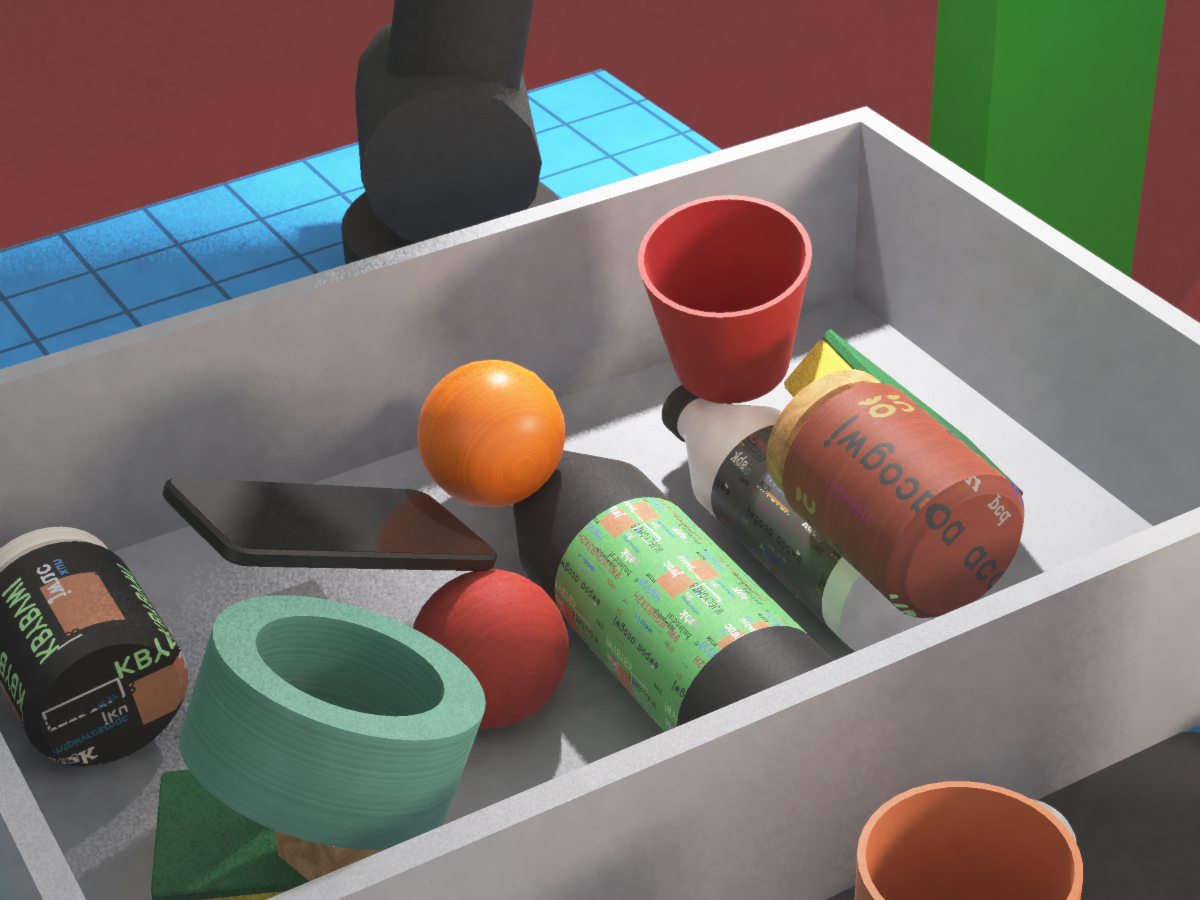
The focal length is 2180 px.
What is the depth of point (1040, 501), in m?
1.134
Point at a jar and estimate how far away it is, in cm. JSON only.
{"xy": [83, 649], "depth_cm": 95.0}
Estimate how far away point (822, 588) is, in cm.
101.9
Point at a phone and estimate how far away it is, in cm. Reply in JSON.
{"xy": [326, 526], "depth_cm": 95.1}
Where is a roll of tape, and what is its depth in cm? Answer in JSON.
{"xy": [319, 744], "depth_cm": 79.4}
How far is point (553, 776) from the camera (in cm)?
97.9
